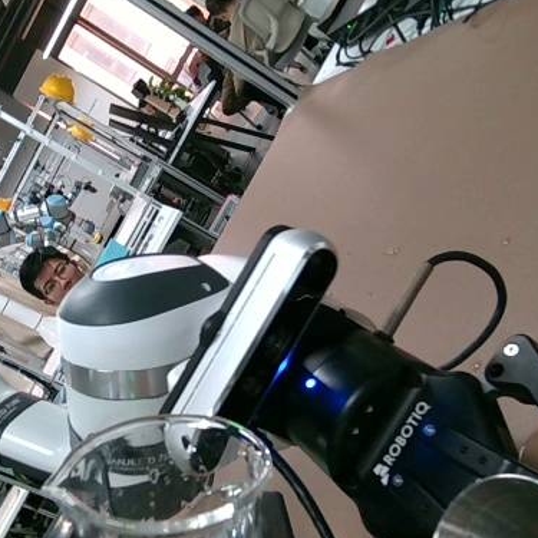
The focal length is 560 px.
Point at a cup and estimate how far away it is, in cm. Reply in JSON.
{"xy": [157, 492], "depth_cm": 15.7}
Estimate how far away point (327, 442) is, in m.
0.205
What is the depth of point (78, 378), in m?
0.262
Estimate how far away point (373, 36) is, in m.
1.033
